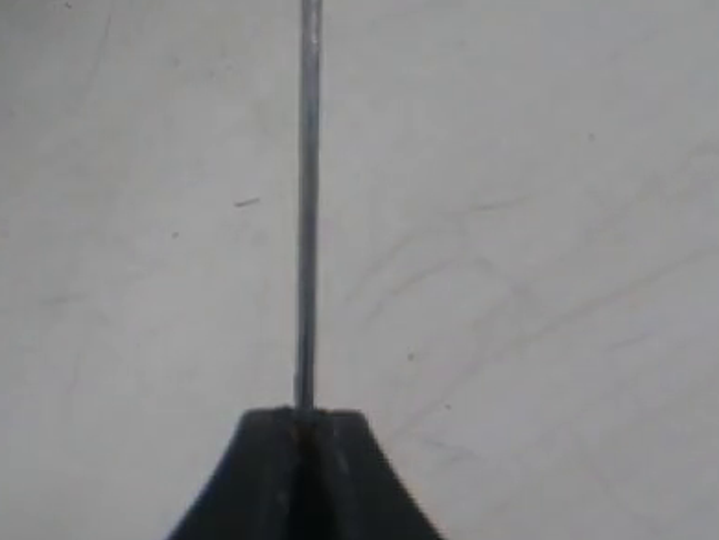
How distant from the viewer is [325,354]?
0.598 ft

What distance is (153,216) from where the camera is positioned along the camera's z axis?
185 mm

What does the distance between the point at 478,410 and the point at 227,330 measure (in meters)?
0.053

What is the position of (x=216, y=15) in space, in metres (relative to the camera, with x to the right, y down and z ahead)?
(-0.028, -0.050, 0.175)

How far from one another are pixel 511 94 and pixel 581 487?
0.075 metres

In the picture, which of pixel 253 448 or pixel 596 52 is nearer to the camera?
pixel 253 448

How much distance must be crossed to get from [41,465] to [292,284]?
72mm

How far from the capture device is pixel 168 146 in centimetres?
18.2

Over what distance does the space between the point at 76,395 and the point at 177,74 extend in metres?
0.073

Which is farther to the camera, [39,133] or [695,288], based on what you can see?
[39,133]

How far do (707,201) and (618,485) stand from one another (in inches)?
2.16

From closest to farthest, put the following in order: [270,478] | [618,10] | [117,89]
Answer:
[270,478]
[618,10]
[117,89]

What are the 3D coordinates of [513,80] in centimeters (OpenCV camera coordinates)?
(2.8, -3.5, 16.6)

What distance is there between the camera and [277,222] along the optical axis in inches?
7.07

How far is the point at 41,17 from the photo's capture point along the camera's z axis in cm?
18.2

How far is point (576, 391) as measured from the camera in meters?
0.174

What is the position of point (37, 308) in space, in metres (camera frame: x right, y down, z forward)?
(-0.070, 0.008, 0.194)

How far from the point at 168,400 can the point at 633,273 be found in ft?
0.316

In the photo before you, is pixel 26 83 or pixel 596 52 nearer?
pixel 596 52

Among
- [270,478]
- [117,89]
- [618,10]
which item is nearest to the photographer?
[270,478]

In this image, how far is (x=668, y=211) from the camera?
16.5 cm

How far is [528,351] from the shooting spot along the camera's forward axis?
0.174 metres

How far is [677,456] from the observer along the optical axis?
17.2 cm
